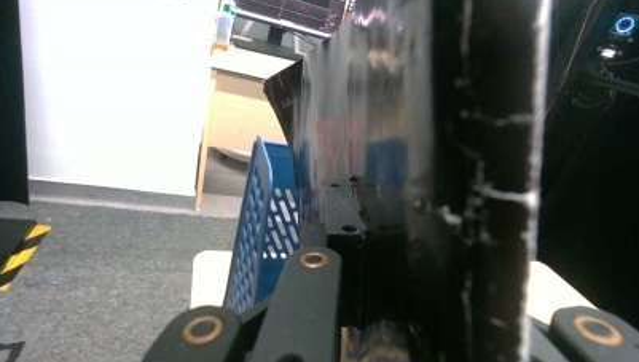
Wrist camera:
**I'd like the distance from the camera to pixel (61, 259). In metres, please. Return JSON.**
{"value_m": 1.23}

**Depth estimate for pixel (569, 166), please. In metres, please. Return JSON.**
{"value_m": 1.59}

**I want to know how far pixel (223, 93) is from the camera. In metres, please. Return JSON.**
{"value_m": 1.50}

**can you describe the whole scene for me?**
a dark gripper is up close to a glossy black object with scuffed edges, which takes up much of the view. a blue basket with holes sits beside it on a pale surface. behind that there's a grey carpet, a white panel, a desk with a screen, and some yellow and black striped tape off to the left.

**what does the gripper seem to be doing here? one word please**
grasping

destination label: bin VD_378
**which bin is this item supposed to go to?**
it should go to bin VD_378.

**Out of the blue rack at pixel (266, 216) and pixel (187, 98), which one is the farther away? Return JSON.**
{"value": "pixel (187, 98)"}

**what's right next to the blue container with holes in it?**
a shiny black object with worn, scuffed edges is right next to it.

